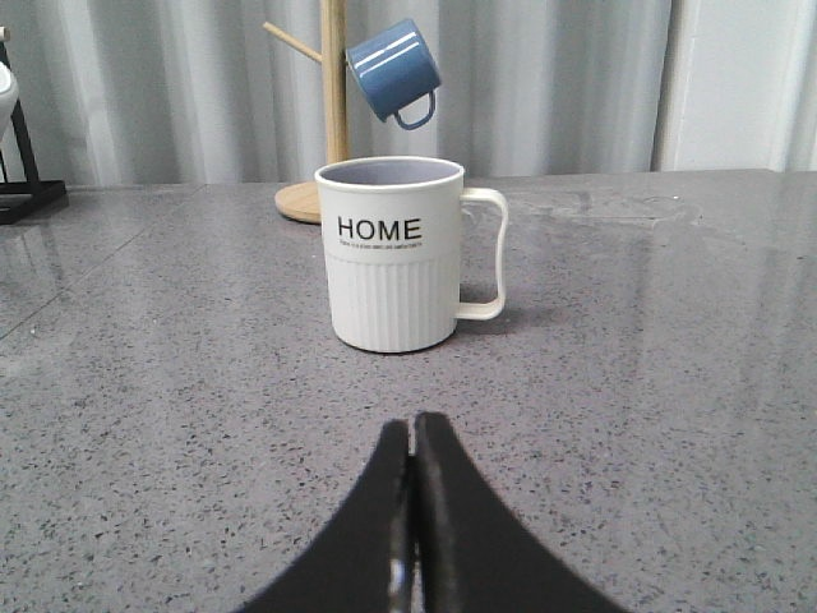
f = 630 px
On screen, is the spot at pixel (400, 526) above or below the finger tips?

In the camera image, the spot at pixel (400, 526) is below the finger tips.

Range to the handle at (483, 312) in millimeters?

Looks like 371 mm.

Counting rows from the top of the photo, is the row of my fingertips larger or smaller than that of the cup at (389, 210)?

The row number is larger for the fingertips.

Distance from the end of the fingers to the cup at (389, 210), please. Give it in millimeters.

Estimated at 216 mm.

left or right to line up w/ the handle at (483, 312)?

Right, I think.

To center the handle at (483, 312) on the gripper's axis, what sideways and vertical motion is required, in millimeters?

Go 41 mm to the right and 71 mm down.

